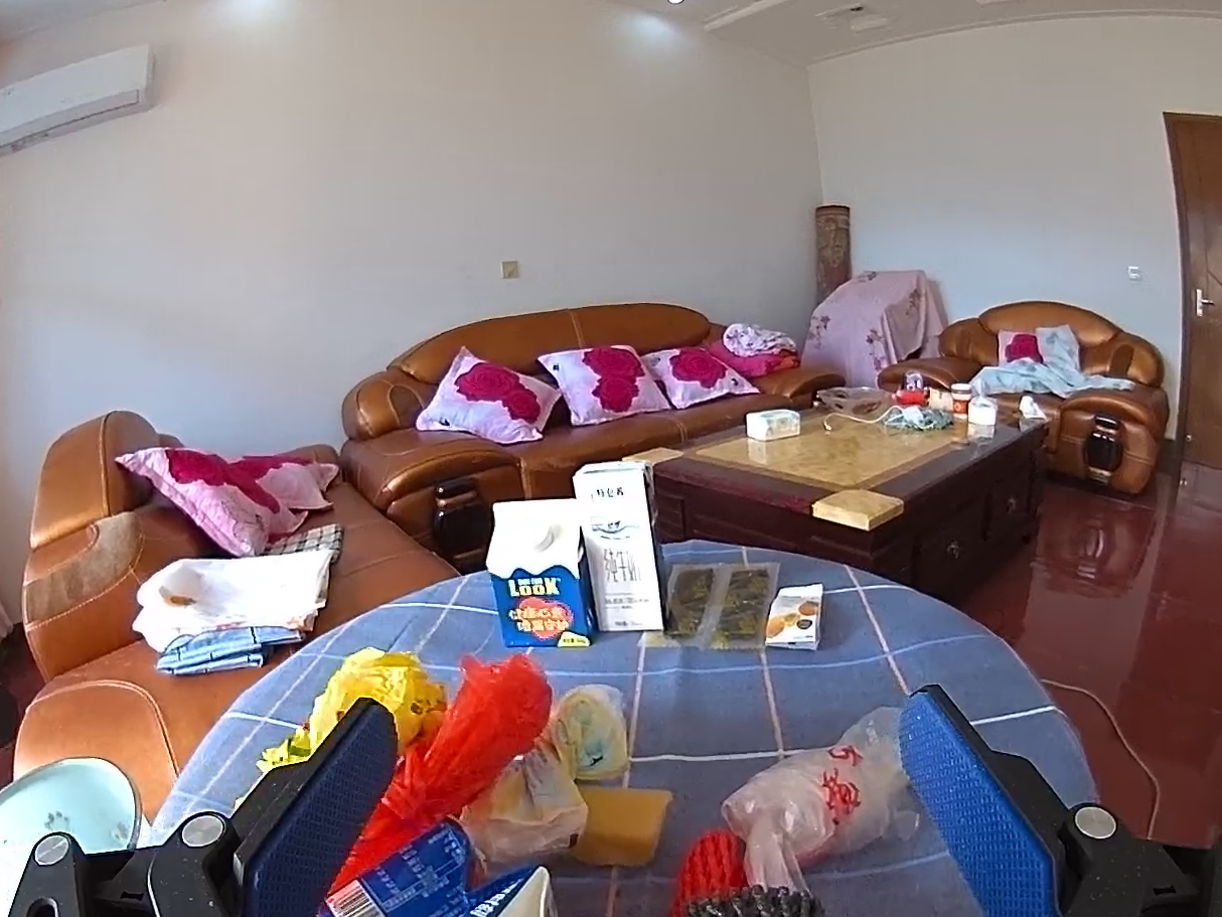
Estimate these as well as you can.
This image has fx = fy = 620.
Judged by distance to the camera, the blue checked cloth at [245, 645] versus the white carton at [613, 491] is farther.
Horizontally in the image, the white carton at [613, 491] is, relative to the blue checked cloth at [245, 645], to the right.
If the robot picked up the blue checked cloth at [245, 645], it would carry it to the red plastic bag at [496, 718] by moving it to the right in the frame.
